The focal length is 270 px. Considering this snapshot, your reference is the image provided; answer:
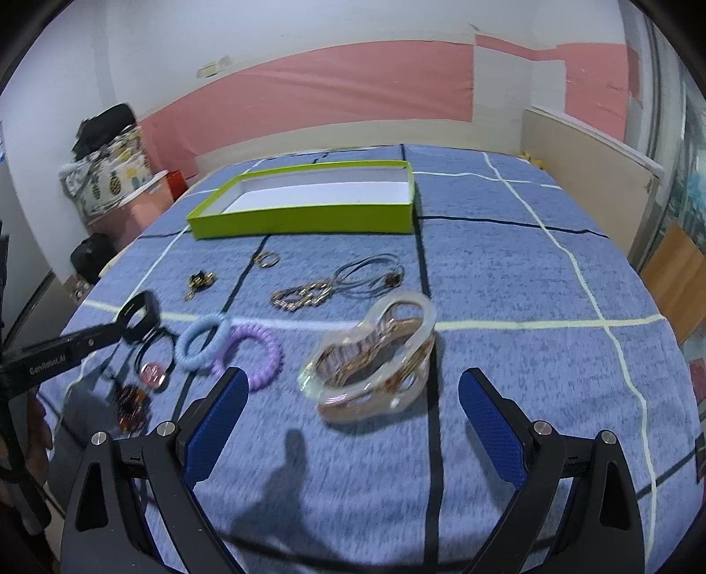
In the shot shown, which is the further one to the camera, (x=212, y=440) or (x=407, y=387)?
(x=407, y=387)

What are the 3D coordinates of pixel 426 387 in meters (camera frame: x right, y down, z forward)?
(0.044, 0.053, 0.150)

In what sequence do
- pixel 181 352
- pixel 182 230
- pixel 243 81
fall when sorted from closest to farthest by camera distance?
pixel 181 352 → pixel 182 230 → pixel 243 81

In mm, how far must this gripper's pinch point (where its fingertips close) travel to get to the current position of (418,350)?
35

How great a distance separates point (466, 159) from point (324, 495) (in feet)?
1.758

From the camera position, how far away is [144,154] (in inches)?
41.09

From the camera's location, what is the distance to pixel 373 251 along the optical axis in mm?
251

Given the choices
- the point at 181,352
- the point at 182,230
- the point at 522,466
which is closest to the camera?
the point at 522,466

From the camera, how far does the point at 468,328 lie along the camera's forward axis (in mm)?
177

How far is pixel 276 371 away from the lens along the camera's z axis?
16.7 cm

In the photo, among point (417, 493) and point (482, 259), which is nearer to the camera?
point (417, 493)

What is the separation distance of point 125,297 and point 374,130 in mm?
1426

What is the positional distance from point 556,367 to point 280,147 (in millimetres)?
1664

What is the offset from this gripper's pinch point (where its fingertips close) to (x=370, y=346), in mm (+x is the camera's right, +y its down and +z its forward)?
(9, -10, 15)

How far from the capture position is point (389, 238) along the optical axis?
26.5 cm

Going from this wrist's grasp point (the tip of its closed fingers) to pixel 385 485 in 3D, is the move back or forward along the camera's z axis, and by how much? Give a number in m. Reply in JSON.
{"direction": "back", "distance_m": 0.023}

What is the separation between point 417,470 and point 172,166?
220.0 cm

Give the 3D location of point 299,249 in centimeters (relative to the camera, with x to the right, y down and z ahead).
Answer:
(-5.2, -4.7, 26.4)

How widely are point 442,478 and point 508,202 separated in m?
0.349

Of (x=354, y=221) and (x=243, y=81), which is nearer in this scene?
(x=354, y=221)

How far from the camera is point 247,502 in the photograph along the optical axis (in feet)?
0.337

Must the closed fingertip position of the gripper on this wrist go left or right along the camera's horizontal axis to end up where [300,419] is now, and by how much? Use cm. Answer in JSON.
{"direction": "left", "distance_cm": 3.1}

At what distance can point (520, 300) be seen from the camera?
0.624 feet

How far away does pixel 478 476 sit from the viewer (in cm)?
10.5

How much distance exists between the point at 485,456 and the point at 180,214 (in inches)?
20.67

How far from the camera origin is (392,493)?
10.2 centimetres

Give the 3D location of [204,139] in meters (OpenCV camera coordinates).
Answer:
(-0.959, -1.029, 1.366)
